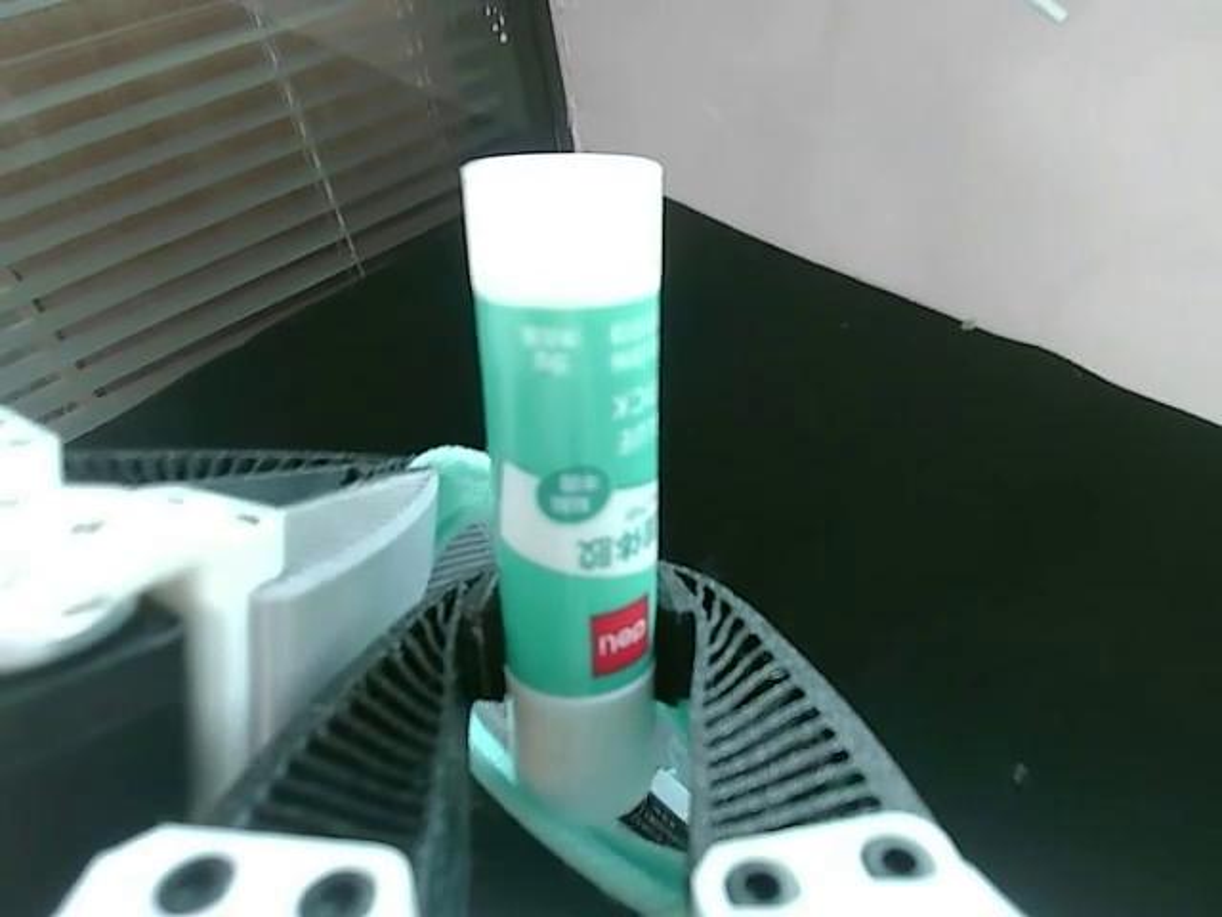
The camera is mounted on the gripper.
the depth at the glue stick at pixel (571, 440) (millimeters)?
105 millimeters.

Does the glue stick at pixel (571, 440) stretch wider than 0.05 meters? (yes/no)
No.

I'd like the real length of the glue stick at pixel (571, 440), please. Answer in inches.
3.6 inches.

